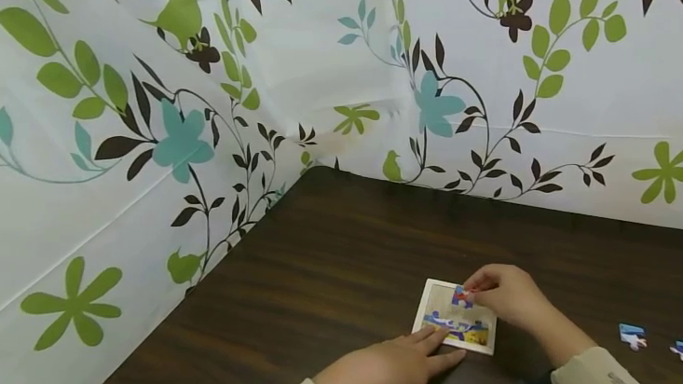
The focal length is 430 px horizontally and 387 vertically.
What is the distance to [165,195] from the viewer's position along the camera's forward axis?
1.882ft

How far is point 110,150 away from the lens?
1.540 feet

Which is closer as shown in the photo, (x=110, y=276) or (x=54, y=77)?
(x=54, y=77)

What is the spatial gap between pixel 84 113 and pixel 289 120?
32.6 centimetres

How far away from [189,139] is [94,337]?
27.2 cm

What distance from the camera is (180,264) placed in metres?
0.65

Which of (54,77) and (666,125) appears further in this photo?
(666,125)

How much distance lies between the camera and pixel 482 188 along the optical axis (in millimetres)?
767

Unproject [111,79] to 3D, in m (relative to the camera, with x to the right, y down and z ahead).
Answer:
(-0.228, -0.126, 0.446)

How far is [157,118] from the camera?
51.6cm

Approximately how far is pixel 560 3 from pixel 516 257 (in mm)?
448

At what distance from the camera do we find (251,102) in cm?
61.3

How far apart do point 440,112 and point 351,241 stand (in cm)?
29.8

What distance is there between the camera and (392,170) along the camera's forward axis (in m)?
0.82

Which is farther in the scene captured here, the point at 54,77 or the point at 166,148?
the point at 166,148

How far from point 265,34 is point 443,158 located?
36.4 centimetres

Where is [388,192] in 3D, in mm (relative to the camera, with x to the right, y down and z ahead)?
(101, 1, 913)

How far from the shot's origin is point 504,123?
0.63 m

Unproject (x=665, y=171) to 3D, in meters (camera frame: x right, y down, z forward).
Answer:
(0.500, -0.032, 0.607)

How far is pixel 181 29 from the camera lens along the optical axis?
459mm

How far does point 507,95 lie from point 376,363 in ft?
1.39
